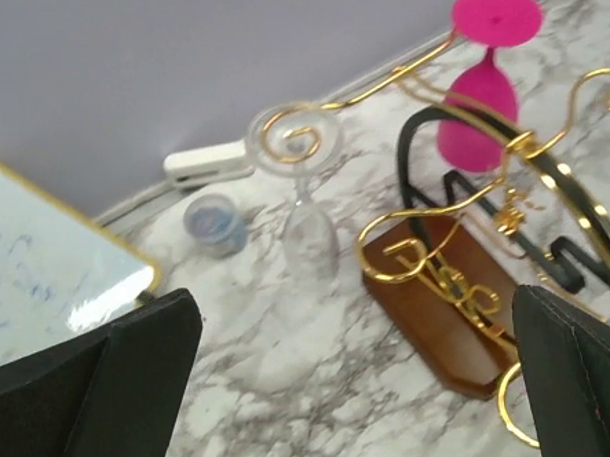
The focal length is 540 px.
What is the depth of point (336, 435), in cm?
53.6
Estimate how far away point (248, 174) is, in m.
0.690
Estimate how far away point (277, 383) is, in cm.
56.2
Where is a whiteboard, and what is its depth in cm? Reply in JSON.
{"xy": [32, 275], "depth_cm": 53.4}
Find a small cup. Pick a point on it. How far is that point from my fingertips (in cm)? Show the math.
Where the fingertips would meet: pixel (354, 298), depth: about 14.9 cm
Small cup: pixel (212, 218), depth: about 60.5 cm
Ahead = object depth - fingertip depth = 60.5 - 14.9 = 45.6 cm
Right of the fingertips: about -18.2 cm
Down from the fingertips: about -3.4 cm
Total distance = sqrt(ahead^2 + right^2 + down^2) = sqrt(45.6^2 + (-18.2)^2 + (-3.4)^2) = 49.2 cm
